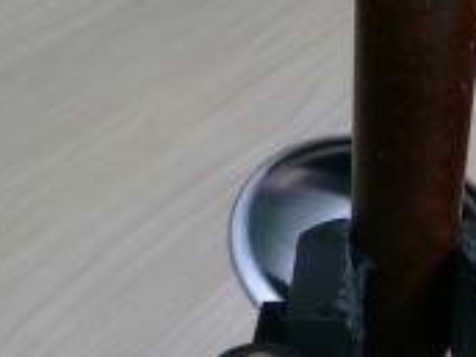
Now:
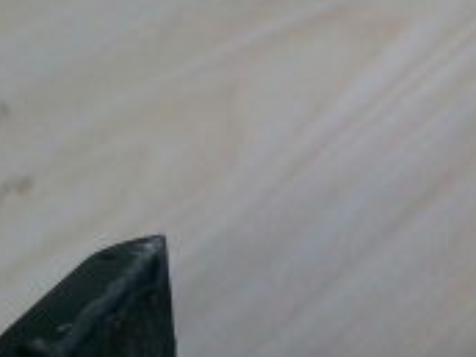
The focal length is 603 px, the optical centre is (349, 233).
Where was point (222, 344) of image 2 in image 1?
out of view
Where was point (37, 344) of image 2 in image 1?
on the gripper
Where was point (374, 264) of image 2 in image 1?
out of view
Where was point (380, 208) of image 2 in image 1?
out of view
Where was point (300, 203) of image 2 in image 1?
out of view
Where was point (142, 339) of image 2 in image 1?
on the gripper
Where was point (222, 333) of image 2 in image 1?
out of view
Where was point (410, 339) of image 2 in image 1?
out of view
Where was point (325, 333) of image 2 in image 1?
out of view
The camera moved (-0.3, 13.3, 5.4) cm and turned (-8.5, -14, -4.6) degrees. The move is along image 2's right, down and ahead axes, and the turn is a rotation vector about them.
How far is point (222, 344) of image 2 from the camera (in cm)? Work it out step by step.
Match in image 1: out of view, so can't triangulate
Estimated depth ≈ 13.8 cm
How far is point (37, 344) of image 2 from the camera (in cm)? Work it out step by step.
Match in image 1: it moves with the camera, so can't triangulate
Estimated depth ≈ 6.6 cm
